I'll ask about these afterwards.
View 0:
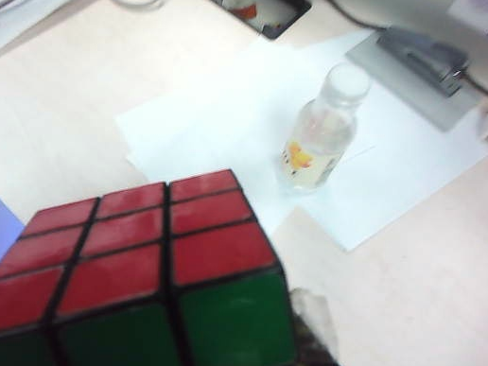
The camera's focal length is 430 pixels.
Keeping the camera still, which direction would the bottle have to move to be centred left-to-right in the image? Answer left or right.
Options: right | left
left
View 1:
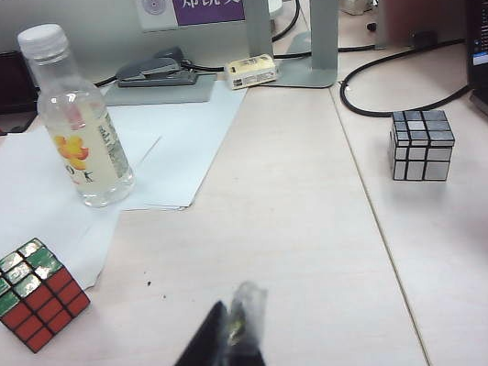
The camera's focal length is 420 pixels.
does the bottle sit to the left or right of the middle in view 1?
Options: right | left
left
